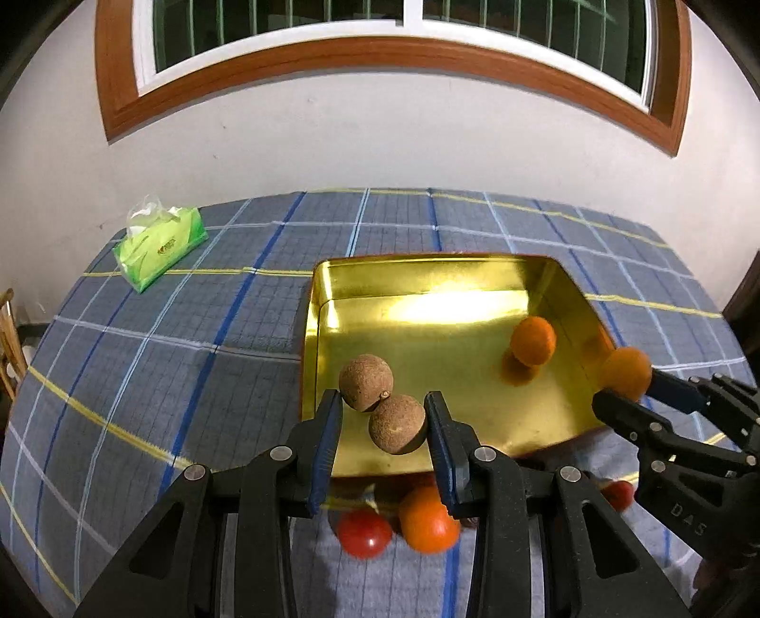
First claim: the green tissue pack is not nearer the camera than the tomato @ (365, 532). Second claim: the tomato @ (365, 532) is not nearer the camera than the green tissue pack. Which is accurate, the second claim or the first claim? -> the first claim
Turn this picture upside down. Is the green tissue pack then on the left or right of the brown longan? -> right
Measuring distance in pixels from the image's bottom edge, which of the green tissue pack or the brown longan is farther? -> the green tissue pack
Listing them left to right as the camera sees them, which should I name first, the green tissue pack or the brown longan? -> the green tissue pack
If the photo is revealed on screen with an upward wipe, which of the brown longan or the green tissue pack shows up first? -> the brown longan
